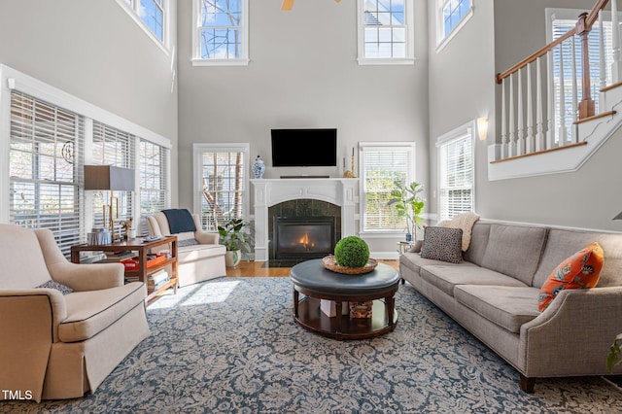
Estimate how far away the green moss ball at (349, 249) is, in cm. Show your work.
Opposite edges: (334, 252), (370, 252)
True size ≈ 33.5 cm
Apparent size = 370 - 334 = 36 px
Focal length ≈ 300 px
Depth = focal length · true size / apparent size = 300 · 33.5 / 36 = 279.2 cm
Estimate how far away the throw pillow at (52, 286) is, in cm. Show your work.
Opposite edges: (41, 283), (72, 292)
True size ≈ 24.1 cm
Apparent size = √((72 - 41)² + (292 - 283)²) = 32 px
Depth = focal length · true size / apparent size = 300 · 24.1 / 32 = 225.9 cm
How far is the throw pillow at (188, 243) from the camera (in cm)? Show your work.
Opposite edges: (178, 244), (196, 241)
True size ≈ 29.3 cm
Apparent size = √((196 - 178)² + (244 - 241)²) = 18 px
Depth = focal length · true size / apparent size = 300 · 29.3 / 18 = 488.3 cm
